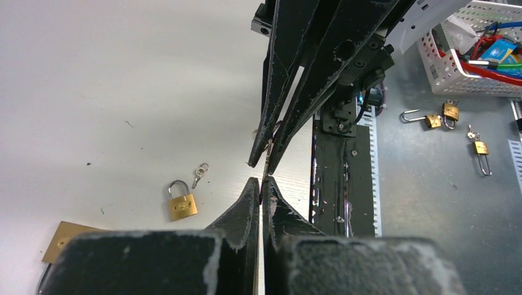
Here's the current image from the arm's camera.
[request] Estimate depth: the white basket seen at <450, 81>. Use a full sentence.
[reply] In camera coordinates, the white basket seen at <450, 81> has a depth of 54.3cm.
[request] Estimate depth: the small padlock seen at <181, 204>. Use a full sentence.
[reply] In camera coordinates, the small padlock seen at <181, 204> has a depth of 38.8cm.
[request] Estimate depth: the small key seen at <202, 169>. Use a full sentence.
[reply] In camera coordinates, the small key seen at <202, 169> has a depth of 42.0cm.
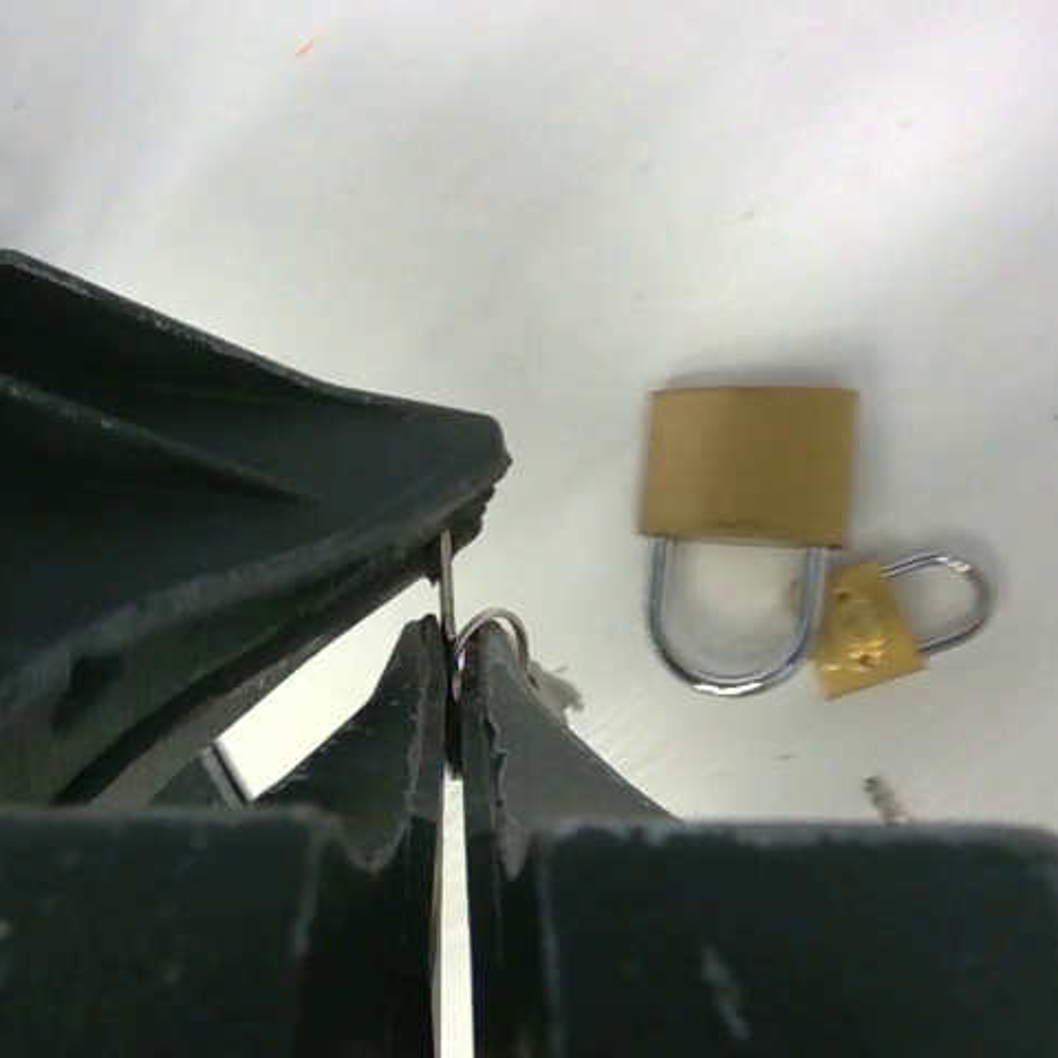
[request] Estimate depth: the smaller padlock seen at <871, 651>. Use a full sentence.
[reply] In camera coordinates, the smaller padlock seen at <871, 651> has a depth of 29.7cm.
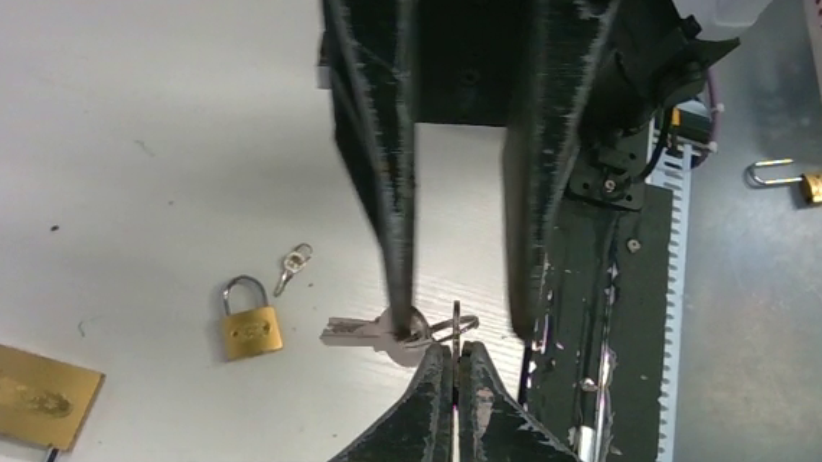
[request] Estimate depth: the small key seen at <296, 259>. Use a full sentence.
[reply] In camera coordinates, the small key seen at <296, 259> has a depth of 45.8cm.
